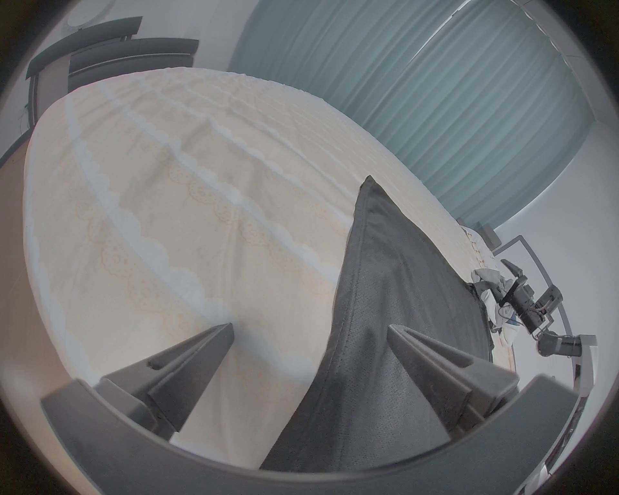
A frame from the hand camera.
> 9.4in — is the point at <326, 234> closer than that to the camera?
yes
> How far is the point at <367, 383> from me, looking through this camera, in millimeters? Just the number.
95
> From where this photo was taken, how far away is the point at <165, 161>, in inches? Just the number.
4.3
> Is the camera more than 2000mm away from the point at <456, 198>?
no
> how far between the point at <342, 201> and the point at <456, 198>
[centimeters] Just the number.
173.0
